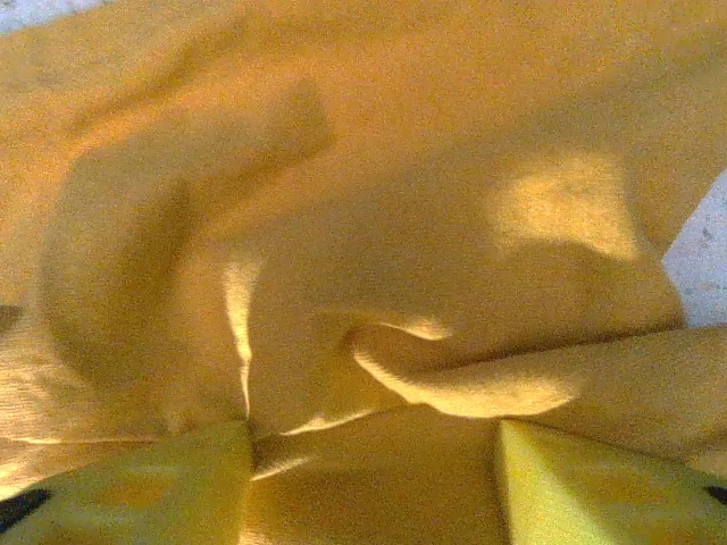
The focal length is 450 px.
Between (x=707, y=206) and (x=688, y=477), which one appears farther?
(x=707, y=206)

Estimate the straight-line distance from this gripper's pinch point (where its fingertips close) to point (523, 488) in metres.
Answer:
0.03

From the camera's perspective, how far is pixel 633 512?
0.192 ft

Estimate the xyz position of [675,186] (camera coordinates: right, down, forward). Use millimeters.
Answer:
(64, -19, 91)

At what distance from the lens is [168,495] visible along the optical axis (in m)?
0.06

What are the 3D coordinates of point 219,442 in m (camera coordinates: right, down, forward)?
(-0.026, 0.030, 0.079)

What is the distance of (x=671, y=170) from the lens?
90mm

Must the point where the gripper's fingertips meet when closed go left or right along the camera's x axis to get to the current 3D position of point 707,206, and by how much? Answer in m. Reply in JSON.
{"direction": "right", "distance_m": 0.073}

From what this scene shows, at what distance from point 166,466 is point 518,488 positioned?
0.06 meters

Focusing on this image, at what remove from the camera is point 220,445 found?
0.08m

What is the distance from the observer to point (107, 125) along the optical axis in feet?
0.35

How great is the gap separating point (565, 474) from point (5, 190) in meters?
0.14

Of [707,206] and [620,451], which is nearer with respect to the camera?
[620,451]

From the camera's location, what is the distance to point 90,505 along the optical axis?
61mm

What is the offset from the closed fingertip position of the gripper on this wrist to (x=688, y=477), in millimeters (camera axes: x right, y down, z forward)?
(47, -5, -28)

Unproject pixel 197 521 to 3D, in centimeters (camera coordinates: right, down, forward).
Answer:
(-2.4, 3.5, 6.3)

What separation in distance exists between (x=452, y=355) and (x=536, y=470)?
0.088ft

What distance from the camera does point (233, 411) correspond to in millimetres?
95

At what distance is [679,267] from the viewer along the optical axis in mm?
97

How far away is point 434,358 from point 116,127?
0.09 metres

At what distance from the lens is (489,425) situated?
3.50 inches
